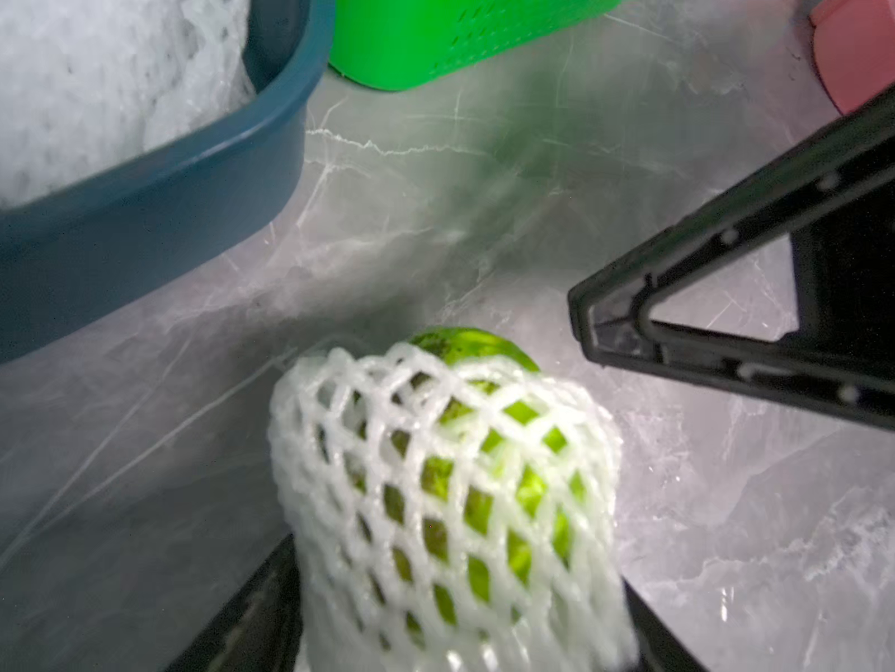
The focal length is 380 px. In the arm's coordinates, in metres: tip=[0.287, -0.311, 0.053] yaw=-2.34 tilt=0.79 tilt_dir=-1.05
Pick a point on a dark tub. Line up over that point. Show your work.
Dark tub: pixel (156, 193)
Going straight down, the gripper lands at: (411, 522)
Error right in the picture: about -0.065 m
Error up in the picture: about 0.069 m
Picture right, in the arm's axes = (cos(yaw), sin(yaw)) = (cos(-2.34), sin(-2.34)) = (-0.696, -0.718)
Picture up, in the arm's axes = (-sin(yaw), cos(yaw)) = (0.718, -0.696)
Move = error right * picture right + error up * picture up = -0.065 * (-0.696, -0.718) + 0.069 * (0.718, -0.696) = (0.095, -0.001) m
Goal = tip + move = (0.287, -0.311) + (0.095, -0.001) = (0.382, -0.312) m
Length of the move = sqrt(0.095^2 + (-0.001)^2) = 0.095 m
Lined up to begin with (within 0.02 m)? 0.095 >= 0.02, so no
